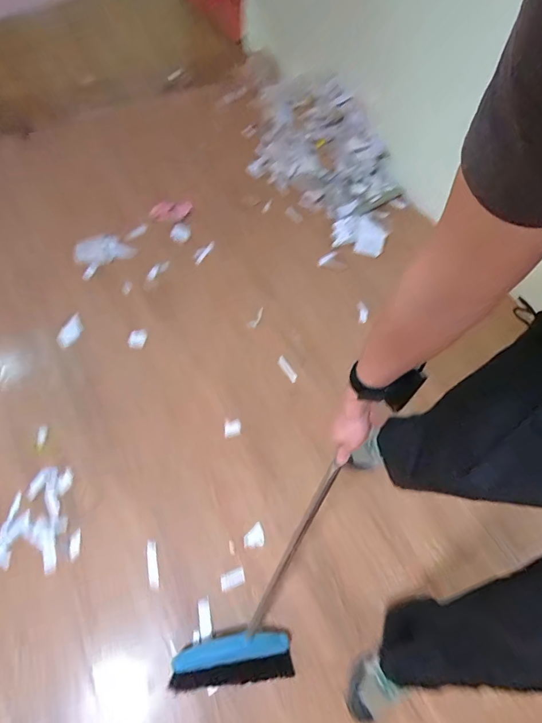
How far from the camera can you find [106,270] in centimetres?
139.7

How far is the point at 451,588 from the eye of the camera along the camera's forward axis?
97.6 cm

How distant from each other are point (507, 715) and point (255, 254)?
60.09 inches

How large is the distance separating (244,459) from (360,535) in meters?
0.369

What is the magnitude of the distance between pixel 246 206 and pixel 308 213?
0.274 metres

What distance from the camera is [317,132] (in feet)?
6.287

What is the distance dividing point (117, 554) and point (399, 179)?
6.306ft

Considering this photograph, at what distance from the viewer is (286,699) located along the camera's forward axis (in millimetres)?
887

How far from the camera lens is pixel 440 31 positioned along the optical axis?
3.587 feet

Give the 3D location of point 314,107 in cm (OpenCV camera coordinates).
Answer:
(22.2, -128.2, 199.5)

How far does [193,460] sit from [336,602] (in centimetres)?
51.1

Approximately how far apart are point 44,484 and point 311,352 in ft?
2.865

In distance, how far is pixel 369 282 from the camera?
4.842ft

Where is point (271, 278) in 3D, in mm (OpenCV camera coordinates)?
(3, -325, 1550)

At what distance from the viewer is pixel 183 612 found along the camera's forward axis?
93.8 cm

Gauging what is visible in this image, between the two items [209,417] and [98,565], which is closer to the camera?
[98,565]

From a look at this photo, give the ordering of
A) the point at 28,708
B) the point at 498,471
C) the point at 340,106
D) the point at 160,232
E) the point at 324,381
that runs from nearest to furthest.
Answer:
the point at 498,471 < the point at 28,708 < the point at 324,381 < the point at 160,232 < the point at 340,106

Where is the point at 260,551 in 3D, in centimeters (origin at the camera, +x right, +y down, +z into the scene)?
(-2.7, 48.8, 101.3)

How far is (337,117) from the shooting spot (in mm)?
1920

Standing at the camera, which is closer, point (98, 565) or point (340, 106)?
point (98, 565)

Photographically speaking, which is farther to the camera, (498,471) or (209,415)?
(209,415)

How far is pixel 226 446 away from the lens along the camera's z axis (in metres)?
1.128

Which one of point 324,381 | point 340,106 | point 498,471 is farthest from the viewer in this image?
point 340,106
